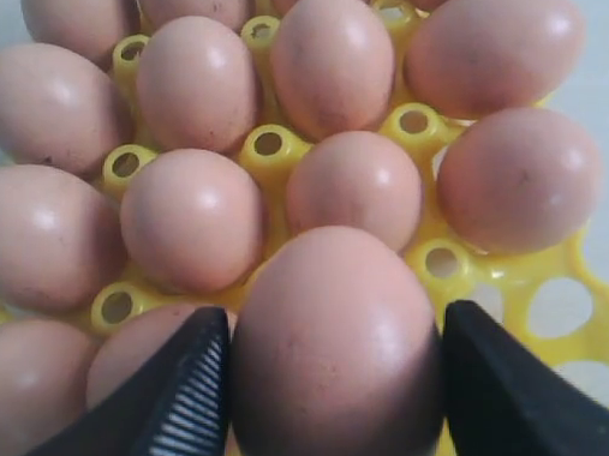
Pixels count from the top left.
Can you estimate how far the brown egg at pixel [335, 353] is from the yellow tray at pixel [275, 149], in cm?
around 10.7 centimetres
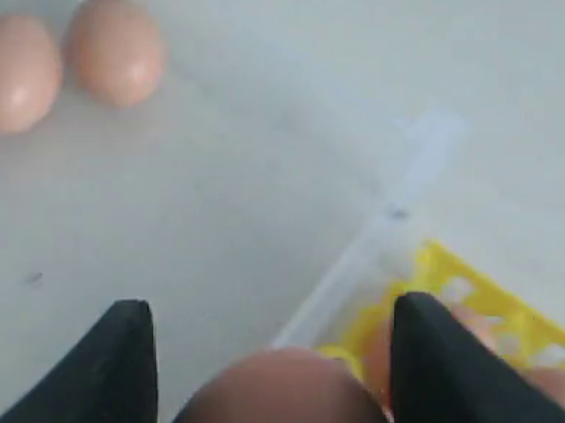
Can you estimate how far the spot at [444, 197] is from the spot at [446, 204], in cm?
around 0.4 centimetres
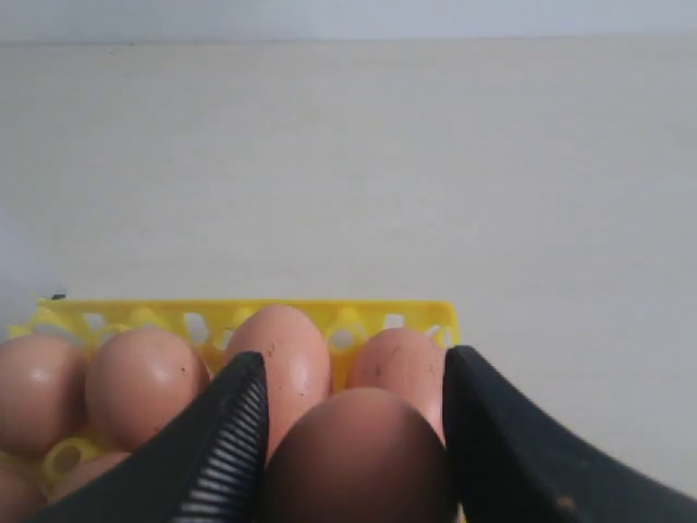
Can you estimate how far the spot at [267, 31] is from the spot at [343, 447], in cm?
around 41.4 centimetres
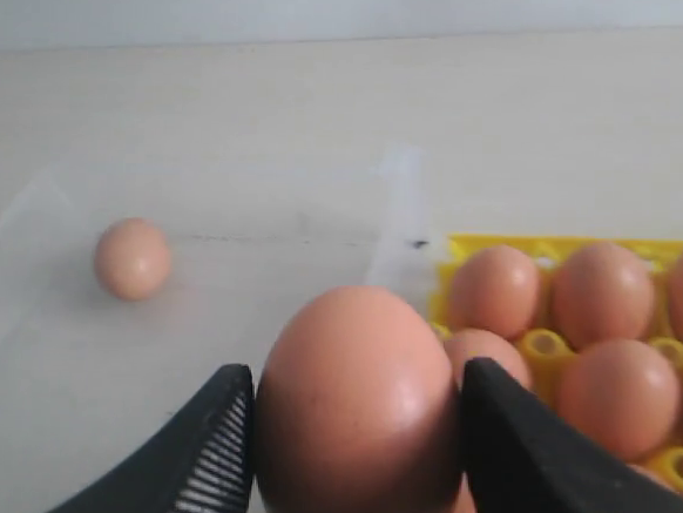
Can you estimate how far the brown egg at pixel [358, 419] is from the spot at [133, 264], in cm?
around 26.0 centimetres
